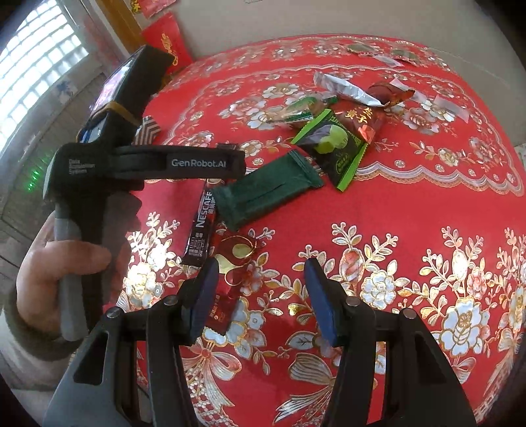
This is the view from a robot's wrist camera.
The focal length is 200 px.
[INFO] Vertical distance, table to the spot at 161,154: 10 cm.
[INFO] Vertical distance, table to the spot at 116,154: 12 cm.
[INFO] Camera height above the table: 15 cm.
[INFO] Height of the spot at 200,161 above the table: 8 cm.
